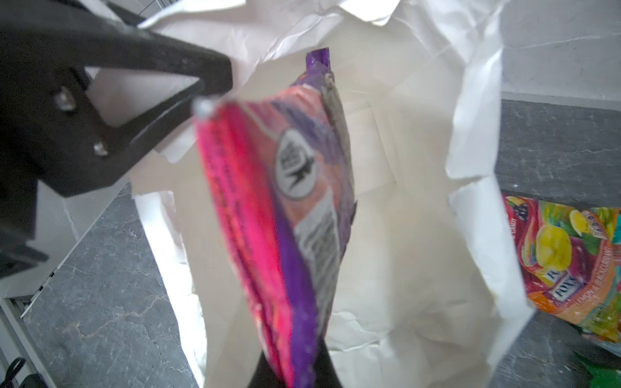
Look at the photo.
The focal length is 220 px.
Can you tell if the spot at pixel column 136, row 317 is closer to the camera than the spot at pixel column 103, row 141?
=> no
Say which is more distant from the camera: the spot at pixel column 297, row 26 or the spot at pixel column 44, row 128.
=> spot at pixel column 297, row 26
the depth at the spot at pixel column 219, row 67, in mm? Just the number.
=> 102
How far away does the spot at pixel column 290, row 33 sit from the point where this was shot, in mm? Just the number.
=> 106
